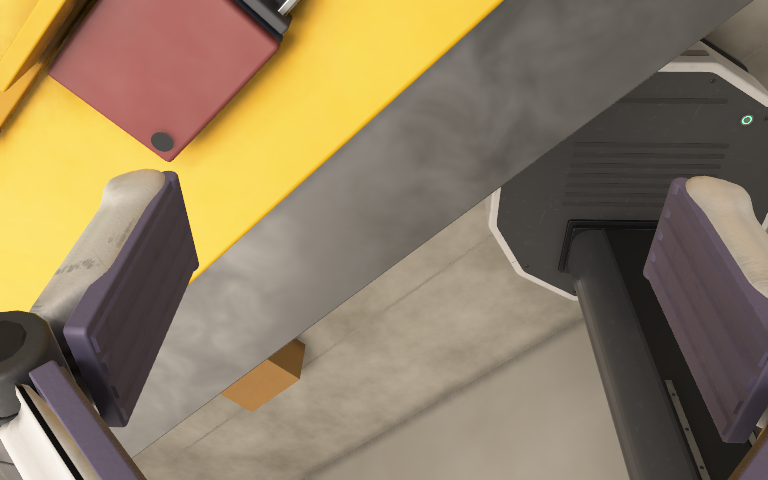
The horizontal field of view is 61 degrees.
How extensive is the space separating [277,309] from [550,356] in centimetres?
134.1

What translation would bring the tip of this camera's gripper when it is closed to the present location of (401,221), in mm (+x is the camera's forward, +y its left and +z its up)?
(426, -8, 12)

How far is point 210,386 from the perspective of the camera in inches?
28.04

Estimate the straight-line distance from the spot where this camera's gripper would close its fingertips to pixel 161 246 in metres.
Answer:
0.051

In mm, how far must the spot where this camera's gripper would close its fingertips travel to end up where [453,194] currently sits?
411

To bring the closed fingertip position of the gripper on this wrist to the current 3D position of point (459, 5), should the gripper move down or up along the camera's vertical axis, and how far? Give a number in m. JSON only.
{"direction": "up", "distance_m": 0.151}

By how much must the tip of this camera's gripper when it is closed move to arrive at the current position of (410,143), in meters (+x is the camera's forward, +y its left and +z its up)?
(0.377, -0.013, 0.072)

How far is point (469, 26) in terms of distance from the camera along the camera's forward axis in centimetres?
44.2

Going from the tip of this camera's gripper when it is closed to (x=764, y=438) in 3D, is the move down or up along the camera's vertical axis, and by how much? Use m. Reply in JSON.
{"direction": "down", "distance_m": 0.029}

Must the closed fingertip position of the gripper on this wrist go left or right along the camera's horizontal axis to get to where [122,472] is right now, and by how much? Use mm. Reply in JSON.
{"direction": "left", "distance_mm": 39}

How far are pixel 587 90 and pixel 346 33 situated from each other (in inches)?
7.13

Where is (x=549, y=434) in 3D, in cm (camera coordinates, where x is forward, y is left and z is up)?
(166.6, -42.2, -49.6)

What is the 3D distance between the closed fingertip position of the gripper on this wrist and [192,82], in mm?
348

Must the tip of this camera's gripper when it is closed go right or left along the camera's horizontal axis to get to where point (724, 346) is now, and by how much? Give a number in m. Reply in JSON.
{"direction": "right", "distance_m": 0.048}

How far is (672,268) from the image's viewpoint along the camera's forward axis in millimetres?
126

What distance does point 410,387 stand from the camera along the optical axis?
203.4 cm

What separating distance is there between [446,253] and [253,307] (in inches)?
43.07

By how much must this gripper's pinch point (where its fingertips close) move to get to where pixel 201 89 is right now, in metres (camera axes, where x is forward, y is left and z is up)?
(0.306, 0.131, 0.098)

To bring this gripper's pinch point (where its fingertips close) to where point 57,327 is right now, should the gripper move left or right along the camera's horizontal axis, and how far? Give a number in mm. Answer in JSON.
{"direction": "left", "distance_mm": 58}

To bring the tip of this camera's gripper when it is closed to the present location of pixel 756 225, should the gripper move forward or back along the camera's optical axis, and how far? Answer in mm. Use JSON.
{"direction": "back", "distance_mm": 21}
